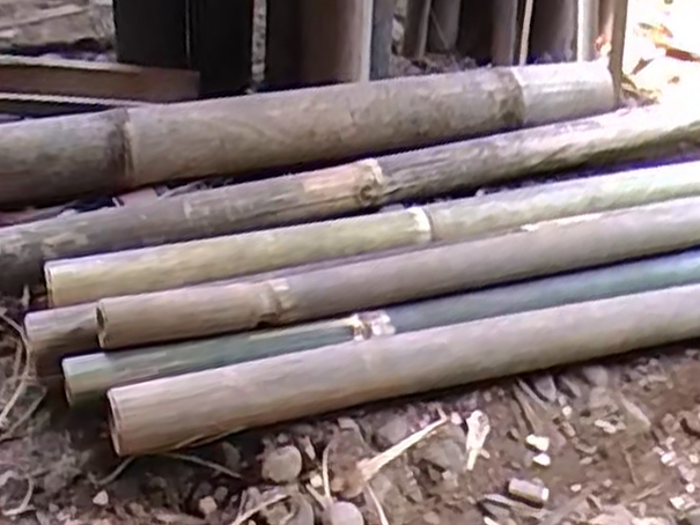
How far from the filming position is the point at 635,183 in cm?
94.8

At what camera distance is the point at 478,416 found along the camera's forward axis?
2.525 ft

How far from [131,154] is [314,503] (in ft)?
1.254

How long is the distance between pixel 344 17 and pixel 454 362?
0.450 meters

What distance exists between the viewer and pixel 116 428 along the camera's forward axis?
66.3 centimetres

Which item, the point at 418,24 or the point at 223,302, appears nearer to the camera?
the point at 223,302

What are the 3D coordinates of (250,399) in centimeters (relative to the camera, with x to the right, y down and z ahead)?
(-7.4, 10.3, 69.1)

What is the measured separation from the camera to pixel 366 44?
104.7cm

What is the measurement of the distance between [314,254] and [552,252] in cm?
21.0

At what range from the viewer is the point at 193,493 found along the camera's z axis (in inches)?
27.34

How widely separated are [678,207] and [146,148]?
0.507 m

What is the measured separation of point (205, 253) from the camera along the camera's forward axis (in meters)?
0.796

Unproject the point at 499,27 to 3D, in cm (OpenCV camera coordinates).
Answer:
(16.8, -26.6, 105.7)

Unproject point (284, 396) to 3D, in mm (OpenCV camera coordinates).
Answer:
(-50, 101, 699)

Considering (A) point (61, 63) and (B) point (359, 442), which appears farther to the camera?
(A) point (61, 63)

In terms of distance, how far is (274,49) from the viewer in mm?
1136

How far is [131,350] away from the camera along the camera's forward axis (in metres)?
0.705

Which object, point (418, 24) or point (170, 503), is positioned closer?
point (170, 503)

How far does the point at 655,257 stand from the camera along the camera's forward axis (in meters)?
0.877

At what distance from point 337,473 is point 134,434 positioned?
6.25 inches

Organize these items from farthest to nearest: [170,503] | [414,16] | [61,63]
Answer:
[414,16]
[61,63]
[170,503]

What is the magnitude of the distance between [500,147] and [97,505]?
1.775 ft

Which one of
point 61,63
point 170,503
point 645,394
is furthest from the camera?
point 61,63
